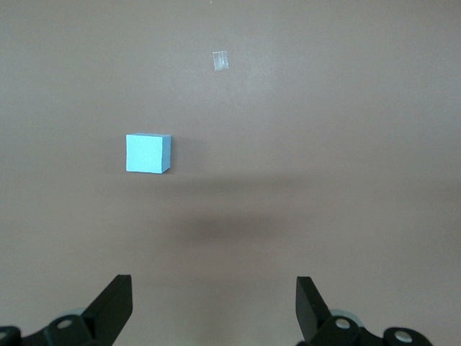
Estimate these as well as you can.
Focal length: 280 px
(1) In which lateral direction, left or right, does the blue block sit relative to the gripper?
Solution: left
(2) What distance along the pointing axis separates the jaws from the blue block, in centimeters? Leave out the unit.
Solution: 29.8
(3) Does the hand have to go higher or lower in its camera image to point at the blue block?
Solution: up
